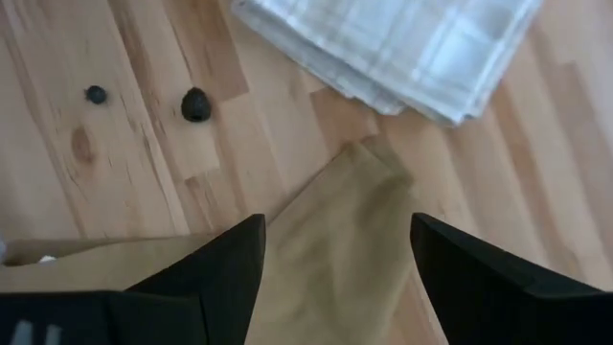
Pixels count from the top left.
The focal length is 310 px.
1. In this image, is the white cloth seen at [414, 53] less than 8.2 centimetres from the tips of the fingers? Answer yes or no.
No
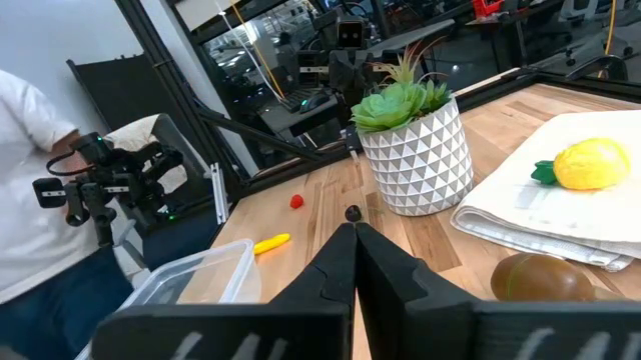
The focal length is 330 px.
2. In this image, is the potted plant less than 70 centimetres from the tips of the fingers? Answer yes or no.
Yes
